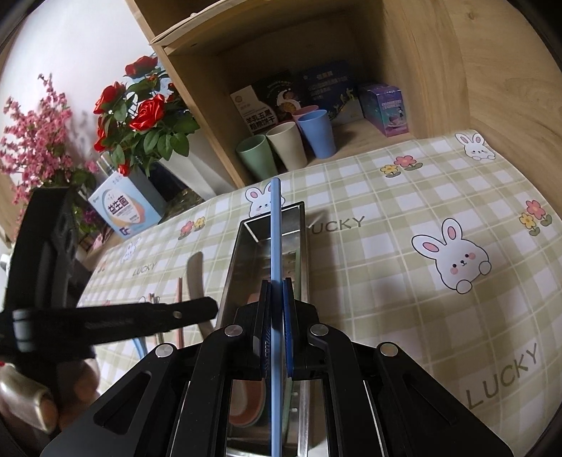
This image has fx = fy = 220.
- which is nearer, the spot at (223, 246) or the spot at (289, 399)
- The spot at (289, 399)
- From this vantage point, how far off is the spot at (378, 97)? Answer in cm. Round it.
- 40 cm
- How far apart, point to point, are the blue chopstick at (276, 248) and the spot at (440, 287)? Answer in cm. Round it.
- 17 cm
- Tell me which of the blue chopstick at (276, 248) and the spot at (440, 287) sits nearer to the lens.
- The blue chopstick at (276, 248)
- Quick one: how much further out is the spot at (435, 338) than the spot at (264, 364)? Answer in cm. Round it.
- 7 cm
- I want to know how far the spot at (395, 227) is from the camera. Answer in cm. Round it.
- 25 cm
